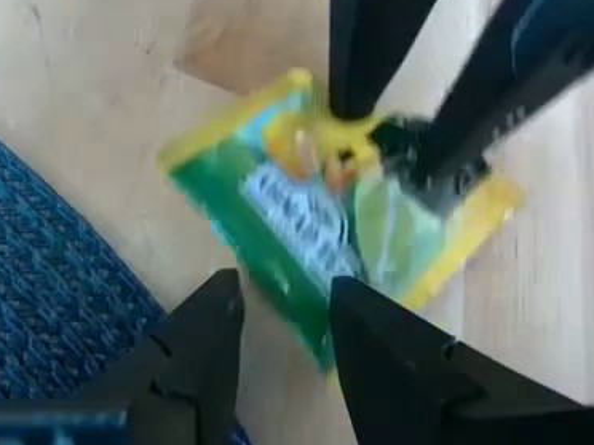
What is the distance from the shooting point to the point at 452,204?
0.131 meters

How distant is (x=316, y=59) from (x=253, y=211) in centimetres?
4.6

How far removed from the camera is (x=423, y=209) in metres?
0.126

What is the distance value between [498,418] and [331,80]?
85 mm

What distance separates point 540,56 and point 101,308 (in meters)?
0.090

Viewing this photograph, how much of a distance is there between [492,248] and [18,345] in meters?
0.112

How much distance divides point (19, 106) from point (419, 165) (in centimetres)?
8.8

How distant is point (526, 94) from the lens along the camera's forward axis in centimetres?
10.1

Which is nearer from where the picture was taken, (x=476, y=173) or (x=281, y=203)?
(x=281, y=203)

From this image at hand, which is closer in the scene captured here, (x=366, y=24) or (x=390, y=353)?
(x=390, y=353)

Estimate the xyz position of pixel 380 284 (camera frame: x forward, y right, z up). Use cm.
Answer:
(11.7, 1.8, -1.4)

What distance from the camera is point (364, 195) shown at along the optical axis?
120 mm

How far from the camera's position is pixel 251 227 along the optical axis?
0.109 metres

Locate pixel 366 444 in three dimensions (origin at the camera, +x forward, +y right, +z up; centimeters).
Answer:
(8.9, 1.1, -3.7)

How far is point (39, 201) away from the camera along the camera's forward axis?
0.302 feet

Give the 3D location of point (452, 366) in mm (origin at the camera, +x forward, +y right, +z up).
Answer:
(71, 20, -19)

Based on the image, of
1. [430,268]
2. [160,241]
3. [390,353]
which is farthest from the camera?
[430,268]

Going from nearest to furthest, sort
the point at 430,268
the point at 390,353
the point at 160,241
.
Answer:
1. the point at 390,353
2. the point at 160,241
3. the point at 430,268

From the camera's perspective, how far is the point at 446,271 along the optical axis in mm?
126

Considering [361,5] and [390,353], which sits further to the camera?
[361,5]

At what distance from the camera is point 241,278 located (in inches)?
4.29

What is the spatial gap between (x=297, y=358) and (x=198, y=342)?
40mm

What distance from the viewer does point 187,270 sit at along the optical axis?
0.341 feet
